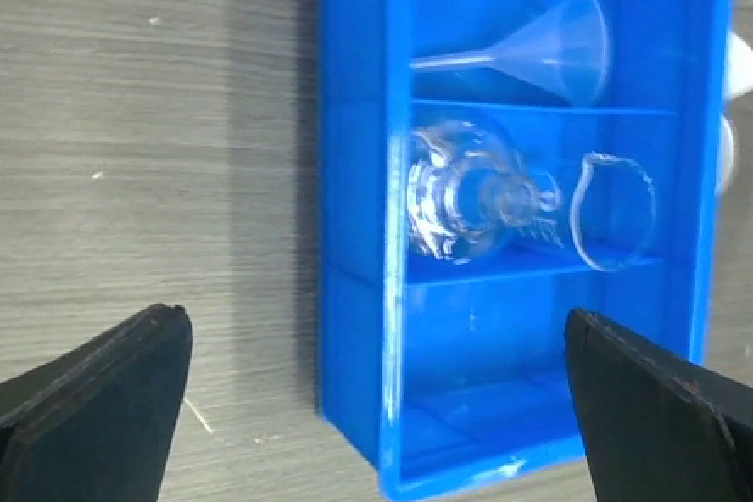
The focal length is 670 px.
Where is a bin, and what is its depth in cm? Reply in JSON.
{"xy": [356, 331], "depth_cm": 30.0}
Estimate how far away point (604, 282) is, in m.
0.413
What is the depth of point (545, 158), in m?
0.397
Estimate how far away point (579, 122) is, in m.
0.402
